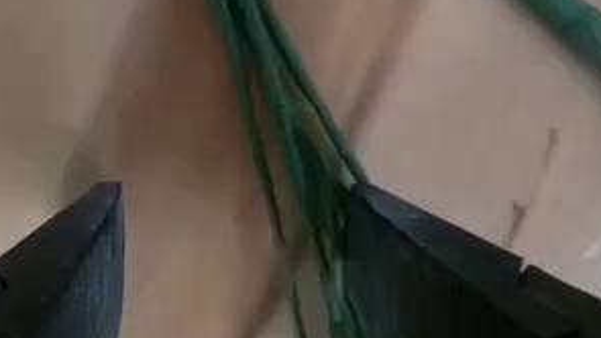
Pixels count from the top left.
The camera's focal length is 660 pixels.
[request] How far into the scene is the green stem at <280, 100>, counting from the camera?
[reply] 10.6 cm.
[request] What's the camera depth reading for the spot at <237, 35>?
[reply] 10.2 cm.
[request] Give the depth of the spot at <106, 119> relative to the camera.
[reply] 10.3 cm.
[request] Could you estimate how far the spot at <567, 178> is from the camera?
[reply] 11.8 cm.
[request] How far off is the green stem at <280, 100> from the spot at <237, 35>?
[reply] 1.2 cm.
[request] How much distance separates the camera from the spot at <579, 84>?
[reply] 11.3 cm.
